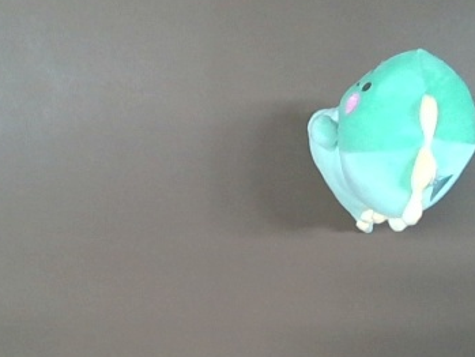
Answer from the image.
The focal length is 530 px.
Q1. Compared with the left side of the image, does the right side show more or less of the plush dinosaur?
A1. more

Q2. Would the left arm have the shorter reach to the plush dinosaur, if arms stood at the photo's left and right edges?
A2. no

